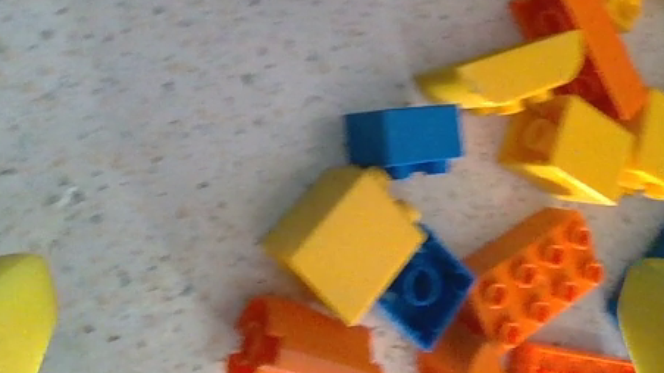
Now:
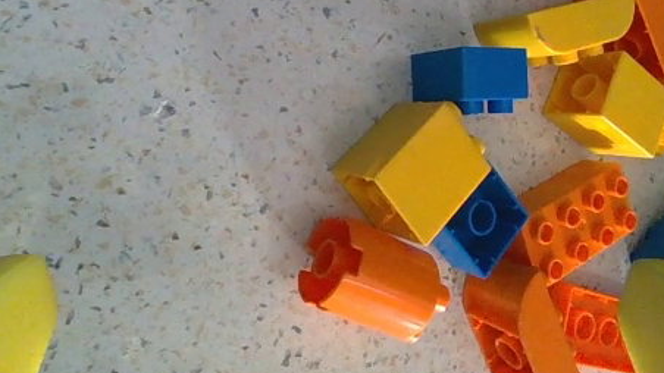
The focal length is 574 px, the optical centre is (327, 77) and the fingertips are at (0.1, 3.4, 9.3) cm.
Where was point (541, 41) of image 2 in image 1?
[476, 95]
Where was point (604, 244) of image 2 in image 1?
[567, 301]
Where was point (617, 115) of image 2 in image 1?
[568, 163]
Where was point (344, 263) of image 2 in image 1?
[263, 352]
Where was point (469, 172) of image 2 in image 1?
[399, 242]
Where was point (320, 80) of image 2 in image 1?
[243, 150]
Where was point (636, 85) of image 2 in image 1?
[587, 130]
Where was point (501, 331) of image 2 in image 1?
out of view
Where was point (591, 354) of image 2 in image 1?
out of view
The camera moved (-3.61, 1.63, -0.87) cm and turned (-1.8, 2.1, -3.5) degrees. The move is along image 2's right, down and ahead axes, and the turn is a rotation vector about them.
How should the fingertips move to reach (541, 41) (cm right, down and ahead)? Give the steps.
Match in image 1: (476, 95)
Lens distortion: small
Without the rotation = (476, 95) rotated by (1.8, -2.1, 3.5) degrees = (453, 85)
Parallax in x = 453 - 541 = -88 px
Pixels from centre = 453 - 327 = 126 px
Depth = (focal length · move right - pixels from centre · move ahead) / parallax = (574 · (-3.61) - 126 · (-0.87)) / (-88) = (-2072.14 - (-109.62)) / (-88) = -1962.52 / (-88) = 22.3 cm
Right of the camera = (x - centre x) · depth / focal length = (541 - 327) · 22.3 / 574 = 8.3 cm
Down from the camera = (y - centre y) · depth / focal length = (41 - 77) · 22.3 / 574 = -1.4 cm
From the fingertips = (right, down, depth) - fingertips = (8.3, -1.4, 22.3) - (0.1, 3.4, 9.3) = (8.2, -4.8, 13.0) cm
Is that point where the fingertips would close? no
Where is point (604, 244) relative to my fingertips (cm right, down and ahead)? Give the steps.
Match in image 1: (567, 301)
Lens distortion: small
Without the rotation = (567, 301) rotated by (1.8, -2.1, 3.5) degrees = (527, 291)
Parallax in x = 527 - 604 = -77 px
Pixels from centre = 527 - 327 = 200 px
Depth = (focal length · move right - pixels from centre · move ahead) / parallax = (574 · (-3.61) - 200 · (-0.87)) / (-77) = (-2072.14 - (-174)) / (-77) = -1898.14 / (-77) = 24.7 cm
Right of the camera ≈ 12.1 cm
Down from the camera ≈ 7.3 cm
From the fingertips = (right, down, depth) - fingertips = (12.1, 7.3, 24.7) - (0.1, 3.4, 9.3) = (12.0, 3.9, 15.4) cm
Is that point where the fingertips would close? no
